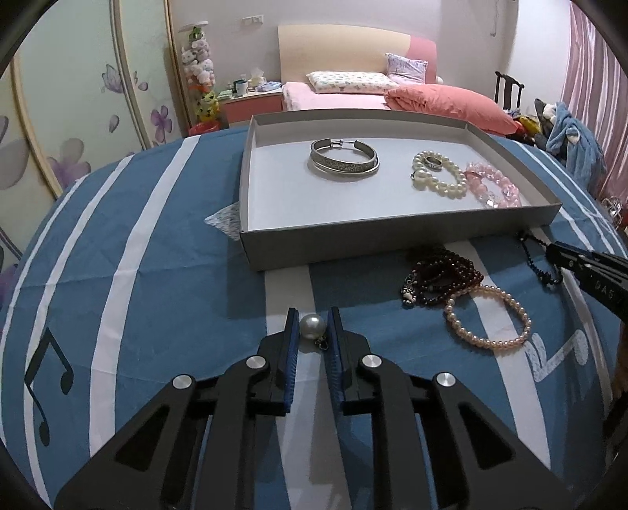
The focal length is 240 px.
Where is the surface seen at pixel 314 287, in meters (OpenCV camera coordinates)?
(0.000, 0.019, 0.143)

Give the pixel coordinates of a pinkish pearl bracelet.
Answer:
(488, 317)

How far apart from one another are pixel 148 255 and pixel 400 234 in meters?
0.185

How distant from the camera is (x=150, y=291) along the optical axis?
0.140m

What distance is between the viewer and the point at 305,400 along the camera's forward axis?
0.102 meters

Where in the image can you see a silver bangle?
(344,158)

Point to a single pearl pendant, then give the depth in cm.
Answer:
[312, 326], 11.9 cm

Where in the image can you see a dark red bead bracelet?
(440, 277)

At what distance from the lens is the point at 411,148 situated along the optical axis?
0.262 metres

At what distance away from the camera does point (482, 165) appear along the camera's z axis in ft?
0.753

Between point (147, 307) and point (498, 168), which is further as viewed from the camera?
point (498, 168)

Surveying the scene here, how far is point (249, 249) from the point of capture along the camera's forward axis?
0.433ft

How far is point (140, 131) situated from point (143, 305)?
4.864 feet

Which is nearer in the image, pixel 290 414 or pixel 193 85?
pixel 290 414

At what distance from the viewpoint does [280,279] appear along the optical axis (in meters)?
0.146

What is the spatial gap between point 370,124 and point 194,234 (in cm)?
24.9

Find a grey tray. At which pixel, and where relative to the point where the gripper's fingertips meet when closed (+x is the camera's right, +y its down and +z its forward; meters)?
(393,239), offset (0.050, -0.044, 0.015)

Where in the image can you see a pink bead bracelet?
(495, 189)

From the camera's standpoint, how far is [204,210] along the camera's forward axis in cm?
19.1

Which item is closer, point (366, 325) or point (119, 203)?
point (366, 325)

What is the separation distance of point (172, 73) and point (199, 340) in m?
2.195

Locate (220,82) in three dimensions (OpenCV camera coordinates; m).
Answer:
(-0.795, -1.470, 1.575)

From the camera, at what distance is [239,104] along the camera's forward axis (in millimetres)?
1521
